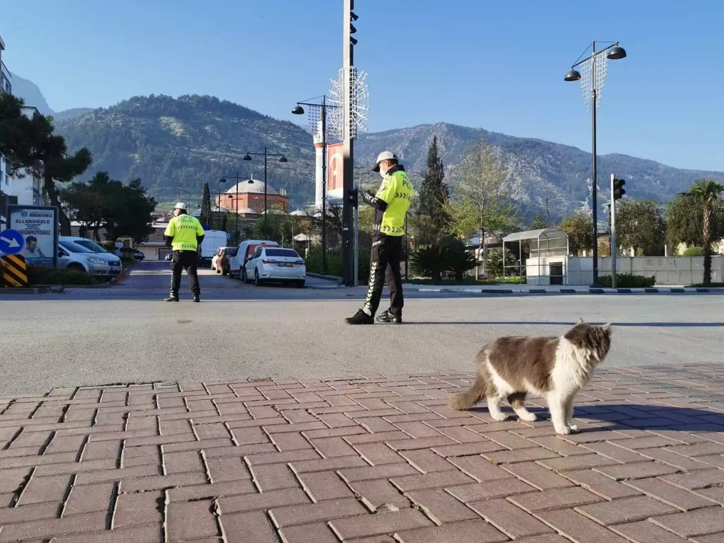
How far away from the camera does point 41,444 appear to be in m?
3.56

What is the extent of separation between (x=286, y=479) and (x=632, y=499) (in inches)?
58.8

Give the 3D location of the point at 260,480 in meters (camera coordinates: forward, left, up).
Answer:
(3.02, 0.45, -0.94)

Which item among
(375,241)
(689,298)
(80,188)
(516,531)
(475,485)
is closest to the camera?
(516,531)

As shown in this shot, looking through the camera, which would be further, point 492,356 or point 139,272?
point 139,272

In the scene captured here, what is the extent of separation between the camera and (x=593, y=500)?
2.84m

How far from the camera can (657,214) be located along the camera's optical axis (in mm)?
62340

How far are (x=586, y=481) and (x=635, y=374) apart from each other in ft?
10.1

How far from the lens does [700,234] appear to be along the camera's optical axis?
2050 inches

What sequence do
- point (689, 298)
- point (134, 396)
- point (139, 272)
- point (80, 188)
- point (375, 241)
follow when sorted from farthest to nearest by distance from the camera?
point (80, 188)
point (139, 272)
point (689, 298)
point (375, 241)
point (134, 396)

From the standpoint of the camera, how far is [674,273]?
109ft

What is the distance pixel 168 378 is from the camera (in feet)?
17.5

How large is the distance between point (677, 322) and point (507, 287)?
12887mm

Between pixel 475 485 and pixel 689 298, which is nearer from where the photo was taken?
pixel 475 485

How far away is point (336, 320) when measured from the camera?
9.64 metres

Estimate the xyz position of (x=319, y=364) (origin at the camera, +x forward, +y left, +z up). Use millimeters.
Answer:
(5999, 376, -827)

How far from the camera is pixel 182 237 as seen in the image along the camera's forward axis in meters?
12.9

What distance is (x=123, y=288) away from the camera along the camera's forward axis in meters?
19.5

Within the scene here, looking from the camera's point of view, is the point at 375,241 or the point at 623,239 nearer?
the point at 375,241

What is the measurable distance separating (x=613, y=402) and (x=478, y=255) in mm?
36290

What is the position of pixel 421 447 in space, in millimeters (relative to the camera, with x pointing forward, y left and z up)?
(3534, -312, -921)

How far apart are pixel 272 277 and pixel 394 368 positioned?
52.8 ft

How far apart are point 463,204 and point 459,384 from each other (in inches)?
1557
